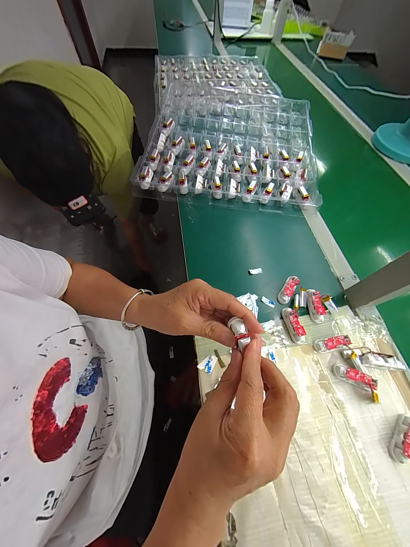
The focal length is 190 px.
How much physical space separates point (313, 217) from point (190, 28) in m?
1.58

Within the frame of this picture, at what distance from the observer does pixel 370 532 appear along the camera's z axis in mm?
231

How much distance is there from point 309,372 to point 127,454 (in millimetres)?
319

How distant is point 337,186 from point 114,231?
1.37 m

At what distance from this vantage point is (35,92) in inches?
17.13

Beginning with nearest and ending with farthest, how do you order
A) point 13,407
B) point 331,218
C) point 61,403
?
point 13,407
point 61,403
point 331,218

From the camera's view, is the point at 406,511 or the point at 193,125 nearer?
the point at 406,511

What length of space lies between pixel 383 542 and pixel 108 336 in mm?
474

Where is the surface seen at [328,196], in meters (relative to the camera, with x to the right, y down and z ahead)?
(0.525, -0.330, 0.821)

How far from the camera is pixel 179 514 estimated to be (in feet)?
0.50

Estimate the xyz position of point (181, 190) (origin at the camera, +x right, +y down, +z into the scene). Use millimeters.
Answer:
(-58, -207, 479)

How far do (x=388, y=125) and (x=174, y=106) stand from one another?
70.5cm

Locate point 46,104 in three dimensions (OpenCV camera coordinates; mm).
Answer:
(-348, -371, 422)

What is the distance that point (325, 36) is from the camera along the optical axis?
0.94 meters

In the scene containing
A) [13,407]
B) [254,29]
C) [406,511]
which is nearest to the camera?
[13,407]

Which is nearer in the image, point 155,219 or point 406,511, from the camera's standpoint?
point 406,511

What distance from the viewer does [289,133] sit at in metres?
0.59

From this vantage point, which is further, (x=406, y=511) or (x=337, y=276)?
(x=337, y=276)

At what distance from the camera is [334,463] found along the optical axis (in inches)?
10.22

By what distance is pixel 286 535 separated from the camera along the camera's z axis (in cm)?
22.8

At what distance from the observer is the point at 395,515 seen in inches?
9.40

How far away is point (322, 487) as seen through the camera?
24.7 cm

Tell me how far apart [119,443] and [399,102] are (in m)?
1.13
